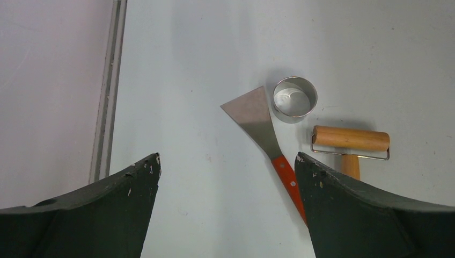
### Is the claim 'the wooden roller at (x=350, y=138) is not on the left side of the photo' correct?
yes

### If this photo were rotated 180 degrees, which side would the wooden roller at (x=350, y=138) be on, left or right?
left

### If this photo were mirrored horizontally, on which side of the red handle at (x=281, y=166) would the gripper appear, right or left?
right

